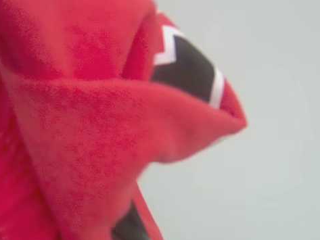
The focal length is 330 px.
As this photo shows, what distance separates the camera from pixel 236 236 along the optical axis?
2.348ft

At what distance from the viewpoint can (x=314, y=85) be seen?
0.70m

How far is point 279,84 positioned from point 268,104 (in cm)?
4.1

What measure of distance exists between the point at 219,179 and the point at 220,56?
0.854ft

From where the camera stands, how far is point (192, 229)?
0.76 m

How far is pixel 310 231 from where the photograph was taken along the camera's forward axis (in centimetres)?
65.3

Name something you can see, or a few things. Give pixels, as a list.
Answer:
- red hem (19, 207)

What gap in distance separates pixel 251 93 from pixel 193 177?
0.662 feet

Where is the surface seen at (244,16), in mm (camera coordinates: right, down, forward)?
(160, -200, 785)

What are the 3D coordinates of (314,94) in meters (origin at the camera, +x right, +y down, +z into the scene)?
(0.267, -0.038, 0.697)

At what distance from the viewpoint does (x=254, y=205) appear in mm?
712

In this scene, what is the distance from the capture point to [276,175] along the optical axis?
0.70m

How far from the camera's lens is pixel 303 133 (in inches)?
27.36

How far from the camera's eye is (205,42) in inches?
32.29
